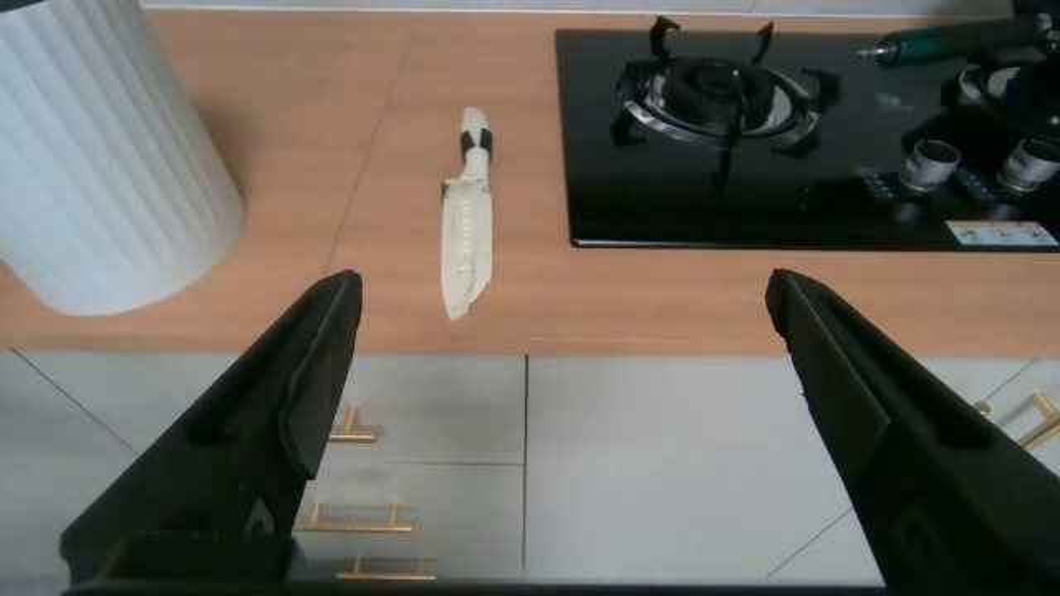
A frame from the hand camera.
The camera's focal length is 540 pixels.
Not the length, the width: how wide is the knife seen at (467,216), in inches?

1.7 in

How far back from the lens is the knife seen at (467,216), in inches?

18.0 in

